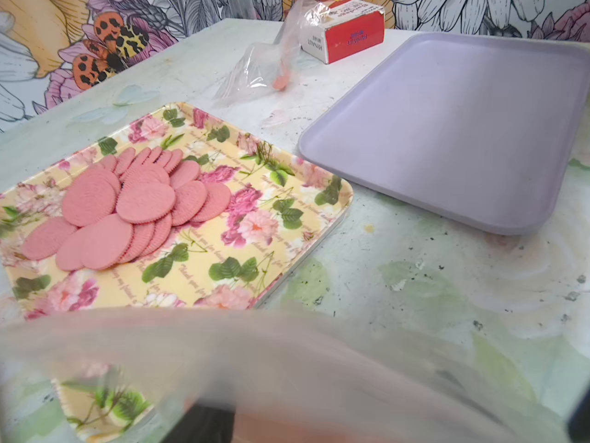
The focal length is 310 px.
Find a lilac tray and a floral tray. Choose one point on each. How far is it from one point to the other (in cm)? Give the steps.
Lilac tray: pixel (451, 130), depth: about 30.3 cm
Floral tray: pixel (218, 265), depth: about 22.8 cm
Difference across the image: about 22.9 cm
Depth difference = 30.3 - 22.8 = 7.5 cm
Distance = sqrt(difference across the image^2 + depth difference^2) = sqrt(22.9^2 + 7.5^2) = 24.1 cm
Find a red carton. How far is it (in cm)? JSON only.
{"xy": [350, 27], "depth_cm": 43.7}
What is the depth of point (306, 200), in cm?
26.4
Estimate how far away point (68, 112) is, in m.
0.447
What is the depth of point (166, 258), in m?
0.238
